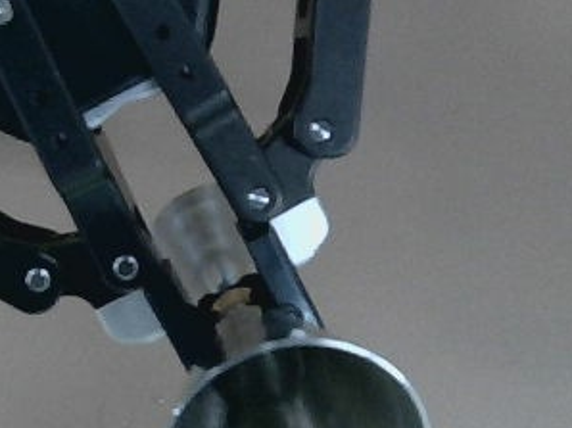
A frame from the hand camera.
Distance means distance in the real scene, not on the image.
- point 135,252 to point 294,315 straight line: 3.3 cm
- point 356,173 depth value: 38.7 cm
- distance from camera to point 152,409: 36.9 cm
- point 294,315 camera range: 16.7 cm
- point 404,350 distance to camera: 38.3 cm
- point 419,127 depth from viewpoint: 39.1 cm
- 3D dist point 152,409 to point 419,127: 16.6 cm
